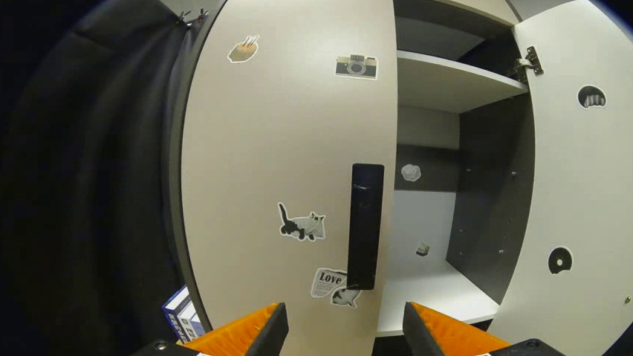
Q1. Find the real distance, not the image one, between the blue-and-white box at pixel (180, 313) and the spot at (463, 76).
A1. roughly 75.8 centimeters

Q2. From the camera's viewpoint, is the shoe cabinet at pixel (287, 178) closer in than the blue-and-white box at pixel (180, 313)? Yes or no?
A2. yes

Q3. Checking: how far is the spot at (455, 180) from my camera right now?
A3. roughly 52.5 centimeters

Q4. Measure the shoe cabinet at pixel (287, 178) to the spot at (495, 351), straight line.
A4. roughly 24.2 centimeters

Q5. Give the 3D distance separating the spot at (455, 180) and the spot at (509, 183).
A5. roughly 20.5 centimeters

